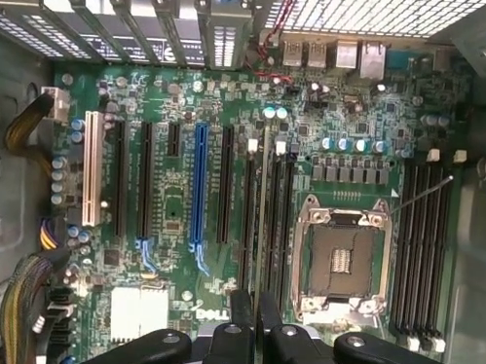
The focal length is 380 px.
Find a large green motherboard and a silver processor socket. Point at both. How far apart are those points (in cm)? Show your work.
Large green motherboard: pixel (172, 211), depth ≈ 29.9 cm
Silver processor socket: pixel (337, 258), depth ≈ 30.3 cm
Offset in the image plane ≈ 13.5 cm
Depth offset = 30.3 - 29.9 = 0.4 cm
Straight-line distance = sqrt(offset in the image plane^2 + depth offset^2) = sqrt(13.5^2 + 0.4^2) = 13.5 cm
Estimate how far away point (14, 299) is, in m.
0.219
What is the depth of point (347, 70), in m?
0.272
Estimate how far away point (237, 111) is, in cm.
29.3
